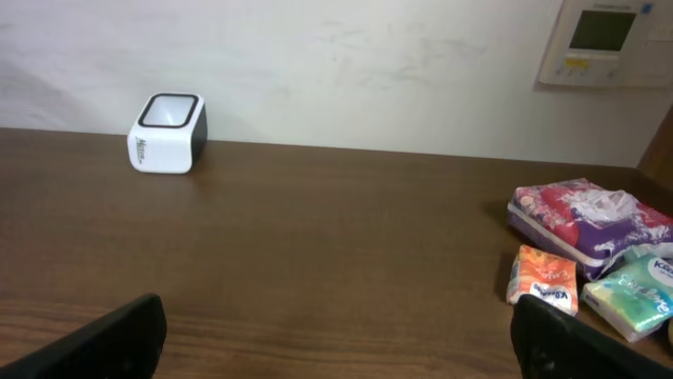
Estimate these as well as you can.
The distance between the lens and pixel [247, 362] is 0.264 meters.
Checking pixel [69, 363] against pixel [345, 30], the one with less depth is pixel [69, 363].
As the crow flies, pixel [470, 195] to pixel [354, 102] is 0.249 meters.
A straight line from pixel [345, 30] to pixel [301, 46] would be 0.076 meters long.
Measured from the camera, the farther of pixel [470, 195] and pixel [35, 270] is pixel [470, 195].
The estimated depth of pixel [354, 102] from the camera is 0.600 meters.
